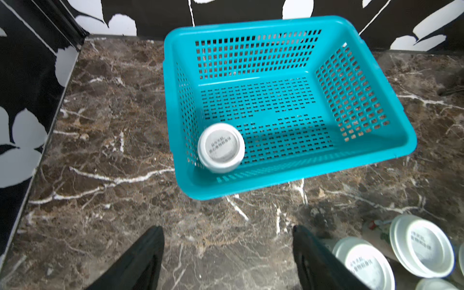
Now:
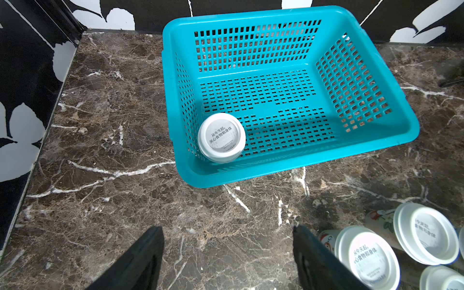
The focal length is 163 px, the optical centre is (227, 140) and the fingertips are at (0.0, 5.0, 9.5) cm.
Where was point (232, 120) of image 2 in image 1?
[232, 131]
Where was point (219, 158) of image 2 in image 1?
[218, 168]
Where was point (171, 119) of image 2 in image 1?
[171, 130]
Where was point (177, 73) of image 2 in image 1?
[178, 82]
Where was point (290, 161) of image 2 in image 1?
[289, 172]
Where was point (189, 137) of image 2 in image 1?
[188, 147]
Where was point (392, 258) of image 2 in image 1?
[387, 271]
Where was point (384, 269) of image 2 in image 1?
[379, 281]
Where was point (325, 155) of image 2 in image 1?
[323, 168]
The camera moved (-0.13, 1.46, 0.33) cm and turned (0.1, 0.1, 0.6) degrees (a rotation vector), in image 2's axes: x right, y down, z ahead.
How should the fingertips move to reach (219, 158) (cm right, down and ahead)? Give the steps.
Match in image 1: (218, 168)
Lens distortion: small
Corrected for the turn = (218, 168) rotated by (-0.1, -0.1, -0.6) degrees = (218, 168)
Shift in y = 168 - 158 = 10 px
Pixels from centre = 168 - 140 = 28 px
Depth = (focal length × move down - pixels from centre × move ahead) / shift = (163 × 1.46 - 28 × 0.33) / 10 = (237.98 - 9.24) / 10 = 228.74 / 10 = 22.9 cm
Right of the camera ≈ -1.2 cm
Down from the camera ≈ 2.3 cm
From the fingertips = (right, down, depth) - fingertips = (-1.2, 2.3, 22.9) - (0.0, 5.0, 9.5) = (-1.2, -2.7, 13.4) cm
Would the fingertips close on that exact spot? no
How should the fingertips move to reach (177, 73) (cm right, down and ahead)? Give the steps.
Match in image 1: (178, 82)
Lens distortion: small
Corrected for the turn = (178, 82) rotated by (-0.1, -0.1, -0.6) degrees = (177, 83)
Shift in y = 83 - 73 = 10 px
Pixels from centre = 83 - 140 = -57 px
Depth = (focal length × move down - pixels from centre × move ahead) / shift = (163 × 1.46 - (-57) × 0.33) / 10 = (237.98 - (-18.81)) / 10 = 256.79 / 10 = 25.7 cm
Right of the camera ≈ -7.9 cm
Down from the camera ≈ -9.9 cm
From the fingertips = (right, down, depth) - fingertips = (-7.9, -9.9, 25.7) - (0.0, 5.0, 9.5) = (-7.9, -14.9, 16.2) cm
Would the fingertips close on that exact spot? no
